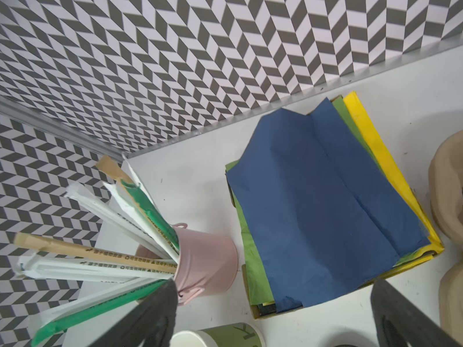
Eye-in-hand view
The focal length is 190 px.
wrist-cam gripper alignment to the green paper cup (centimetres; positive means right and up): -2.9, -16.9
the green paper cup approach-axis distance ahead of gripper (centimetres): 6.7
